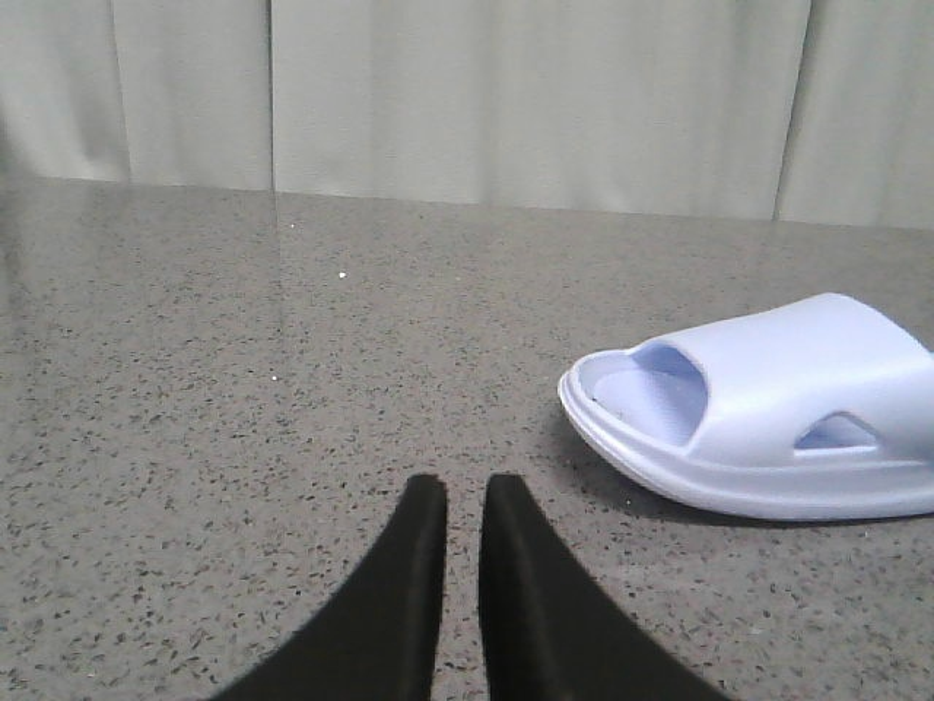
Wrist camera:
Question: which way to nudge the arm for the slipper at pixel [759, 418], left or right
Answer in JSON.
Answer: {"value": "right"}

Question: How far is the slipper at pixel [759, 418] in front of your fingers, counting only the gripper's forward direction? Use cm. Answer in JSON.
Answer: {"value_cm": 12.2}

